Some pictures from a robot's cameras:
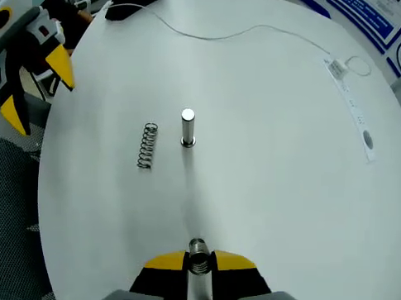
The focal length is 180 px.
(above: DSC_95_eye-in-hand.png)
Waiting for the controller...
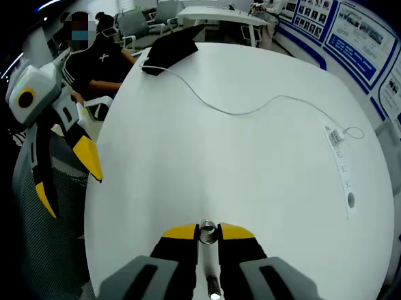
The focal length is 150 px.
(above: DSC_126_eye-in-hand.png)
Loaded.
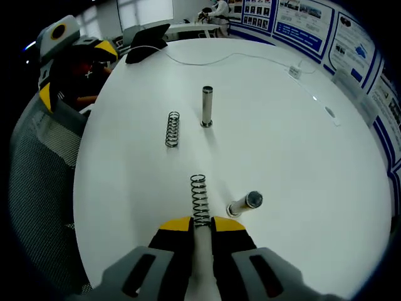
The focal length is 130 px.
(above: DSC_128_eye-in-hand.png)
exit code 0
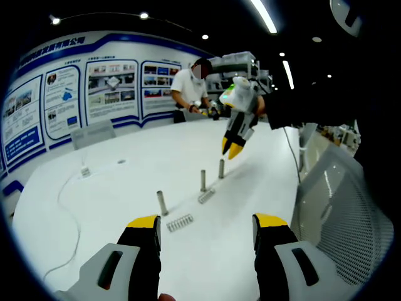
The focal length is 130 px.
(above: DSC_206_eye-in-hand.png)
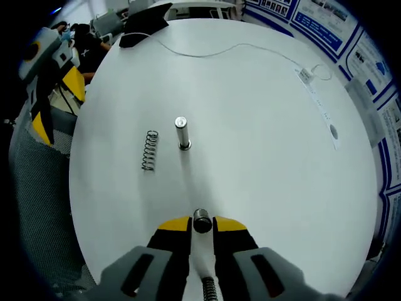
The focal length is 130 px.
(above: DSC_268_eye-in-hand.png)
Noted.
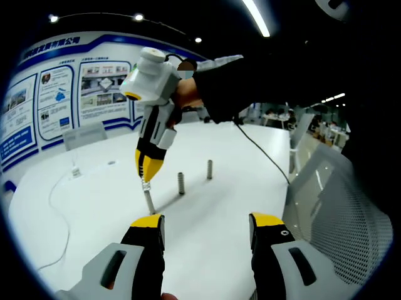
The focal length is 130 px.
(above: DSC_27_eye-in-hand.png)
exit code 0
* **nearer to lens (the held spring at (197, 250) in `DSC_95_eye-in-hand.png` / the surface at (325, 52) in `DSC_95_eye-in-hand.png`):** held spring at (197, 250) in `DSC_95_eye-in-hand.png`
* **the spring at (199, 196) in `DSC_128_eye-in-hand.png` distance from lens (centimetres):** 13.2
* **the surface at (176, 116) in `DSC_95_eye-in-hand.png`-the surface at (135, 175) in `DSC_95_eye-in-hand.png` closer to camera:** surface at (135, 175) in `DSC_95_eye-in-hand.png`
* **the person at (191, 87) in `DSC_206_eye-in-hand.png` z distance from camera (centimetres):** 143.3
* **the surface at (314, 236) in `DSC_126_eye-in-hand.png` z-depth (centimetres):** 16.7
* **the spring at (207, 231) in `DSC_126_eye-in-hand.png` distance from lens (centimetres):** 11.1
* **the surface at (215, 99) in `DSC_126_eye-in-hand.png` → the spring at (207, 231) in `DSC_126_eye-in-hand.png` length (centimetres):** 27.6
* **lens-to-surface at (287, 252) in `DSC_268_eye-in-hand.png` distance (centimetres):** 13.2
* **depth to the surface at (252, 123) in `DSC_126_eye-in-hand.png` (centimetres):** 28.2
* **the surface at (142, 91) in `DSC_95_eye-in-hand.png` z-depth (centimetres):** 22.8
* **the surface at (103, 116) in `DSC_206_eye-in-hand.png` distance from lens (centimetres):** 157.9
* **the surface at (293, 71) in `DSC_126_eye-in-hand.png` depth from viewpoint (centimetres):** 42.7
